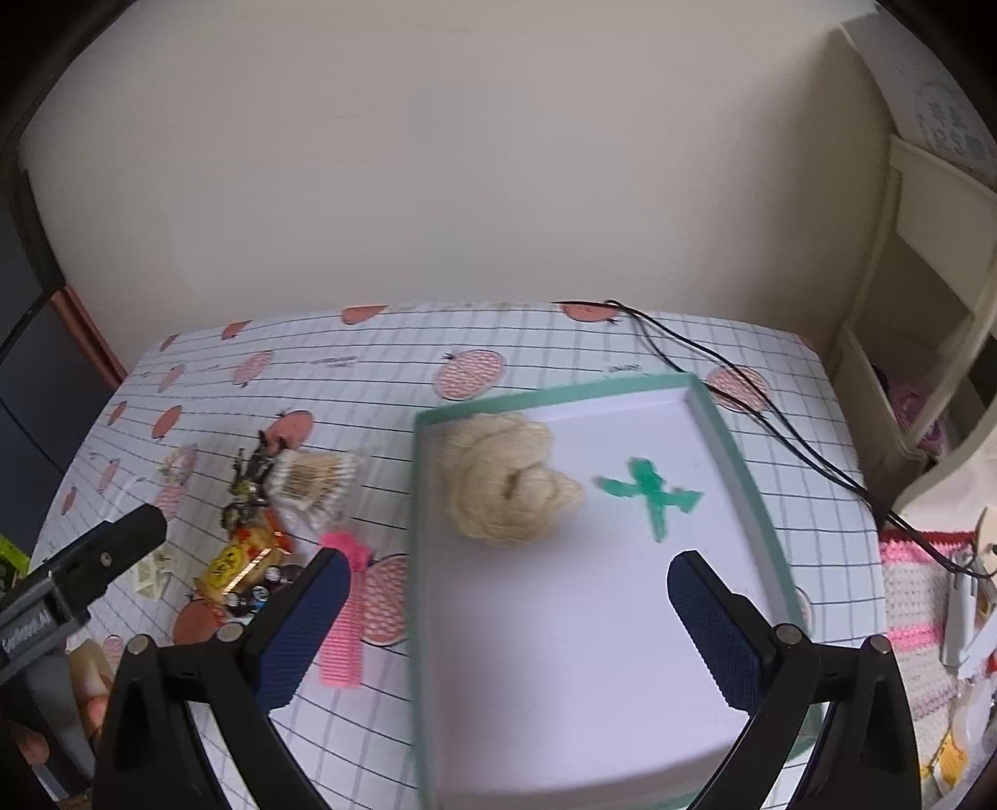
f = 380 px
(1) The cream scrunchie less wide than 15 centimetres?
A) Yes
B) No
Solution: A)
